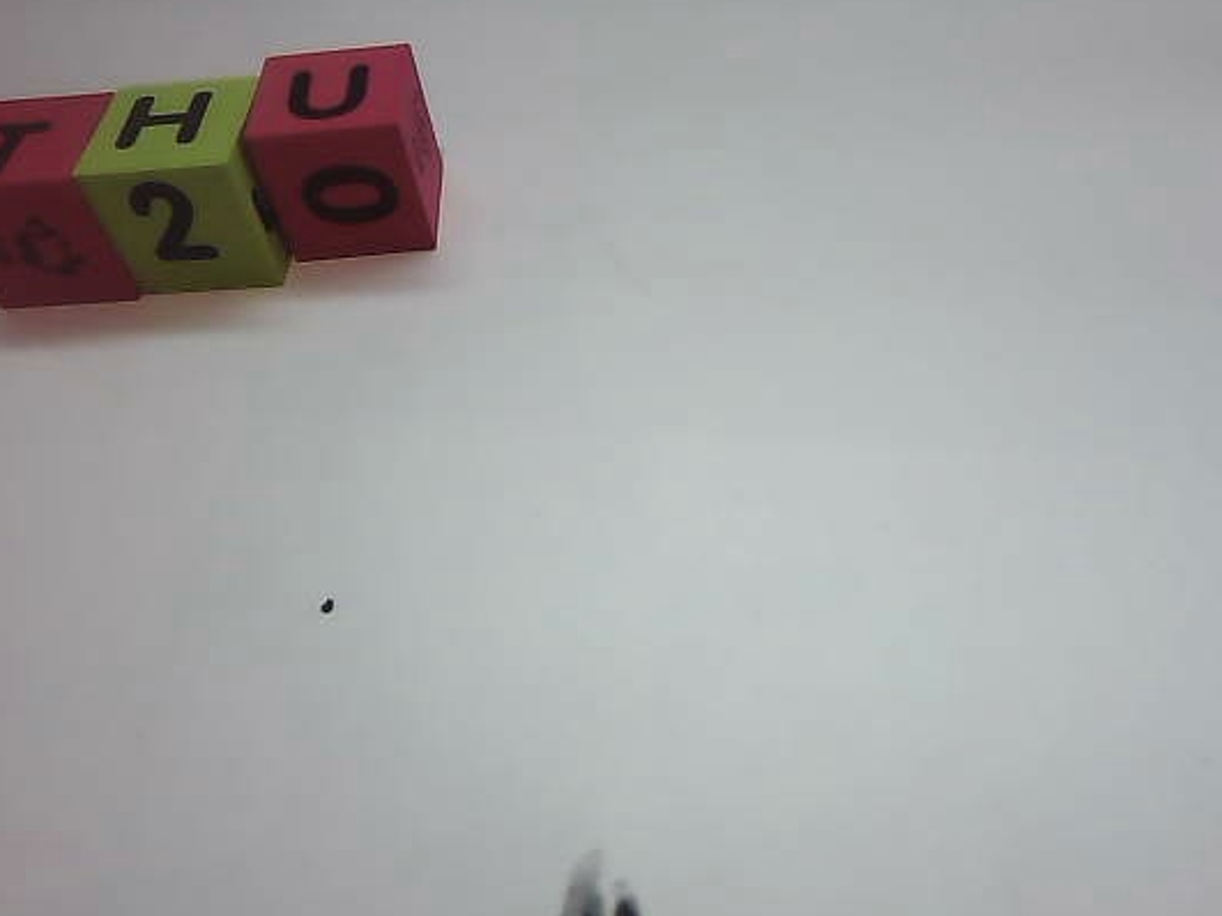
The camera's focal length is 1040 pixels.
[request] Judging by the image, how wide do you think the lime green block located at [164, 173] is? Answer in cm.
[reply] I'd estimate 5.0 cm.
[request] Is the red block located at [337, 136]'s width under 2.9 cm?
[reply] No.
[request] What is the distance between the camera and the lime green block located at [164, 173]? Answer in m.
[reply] I'd estimate 0.330 m.
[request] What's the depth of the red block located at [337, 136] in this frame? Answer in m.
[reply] 0.338 m, roughly.
